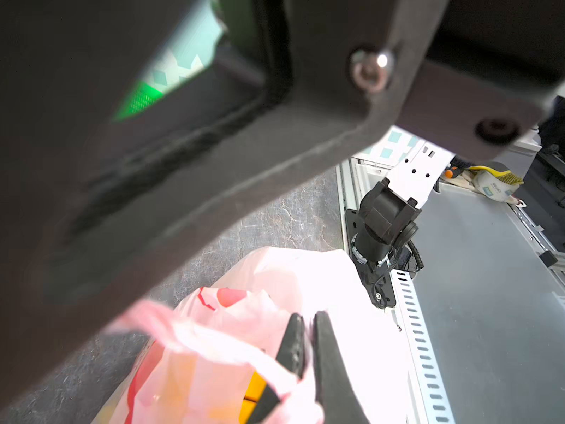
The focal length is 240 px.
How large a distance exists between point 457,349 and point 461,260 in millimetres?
196

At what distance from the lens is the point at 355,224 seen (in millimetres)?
479

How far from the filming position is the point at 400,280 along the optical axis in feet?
1.37

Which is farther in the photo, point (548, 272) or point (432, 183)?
point (548, 272)

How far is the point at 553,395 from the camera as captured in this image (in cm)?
32.7

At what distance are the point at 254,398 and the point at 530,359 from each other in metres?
0.50

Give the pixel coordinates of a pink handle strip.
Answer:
(221, 344)

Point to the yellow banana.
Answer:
(255,389)

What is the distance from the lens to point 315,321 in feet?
0.29

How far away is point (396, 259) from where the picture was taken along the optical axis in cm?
43.5

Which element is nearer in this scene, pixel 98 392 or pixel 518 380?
pixel 98 392

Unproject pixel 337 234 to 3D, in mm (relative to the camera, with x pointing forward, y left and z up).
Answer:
(470, -113, -41)

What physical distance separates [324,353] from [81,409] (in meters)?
0.32

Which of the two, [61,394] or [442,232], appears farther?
[442,232]

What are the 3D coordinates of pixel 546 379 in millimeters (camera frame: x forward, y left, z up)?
(340, -419, -250)

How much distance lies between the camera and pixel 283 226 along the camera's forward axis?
461 millimetres

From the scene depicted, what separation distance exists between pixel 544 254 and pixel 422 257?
1.145ft

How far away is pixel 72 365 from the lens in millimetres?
287

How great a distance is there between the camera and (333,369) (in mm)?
67
